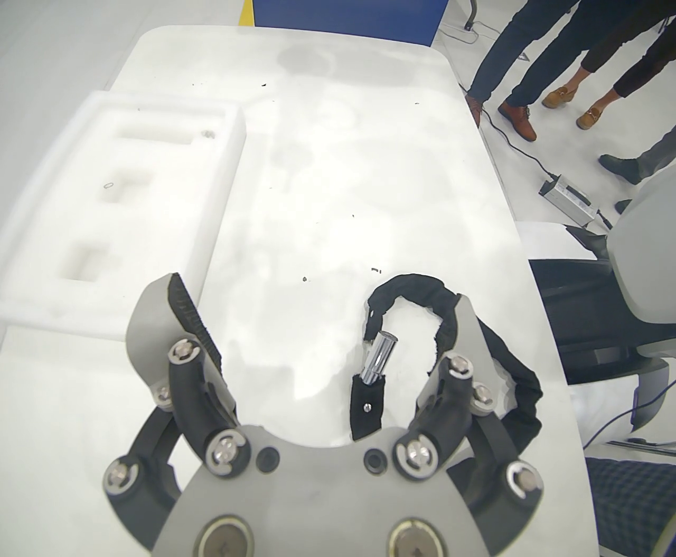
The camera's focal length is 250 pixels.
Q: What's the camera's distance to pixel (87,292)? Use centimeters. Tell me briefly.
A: The estimated depth of pixel (87,292) from the camera is 21.7 cm.
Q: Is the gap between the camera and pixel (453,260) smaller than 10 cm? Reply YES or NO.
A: NO
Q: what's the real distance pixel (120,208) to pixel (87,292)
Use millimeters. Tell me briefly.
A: Measured point to point, pixel (120,208) and pixel (87,292) are 94 mm apart.
